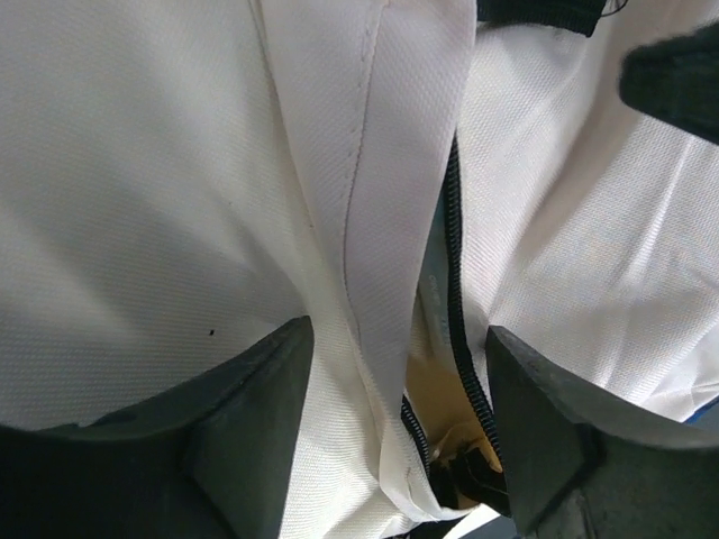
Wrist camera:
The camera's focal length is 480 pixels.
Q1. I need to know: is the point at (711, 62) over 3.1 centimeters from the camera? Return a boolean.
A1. true

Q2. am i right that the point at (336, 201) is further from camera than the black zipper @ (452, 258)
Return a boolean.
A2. false

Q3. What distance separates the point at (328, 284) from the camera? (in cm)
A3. 15 centimeters

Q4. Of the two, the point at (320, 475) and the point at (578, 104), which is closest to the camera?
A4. the point at (578, 104)

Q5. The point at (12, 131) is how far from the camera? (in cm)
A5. 9 centimeters

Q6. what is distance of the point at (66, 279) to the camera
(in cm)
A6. 11 centimeters

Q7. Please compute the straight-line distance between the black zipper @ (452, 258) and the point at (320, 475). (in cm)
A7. 10 centimeters

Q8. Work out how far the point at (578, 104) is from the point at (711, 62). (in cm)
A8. 6 centimeters

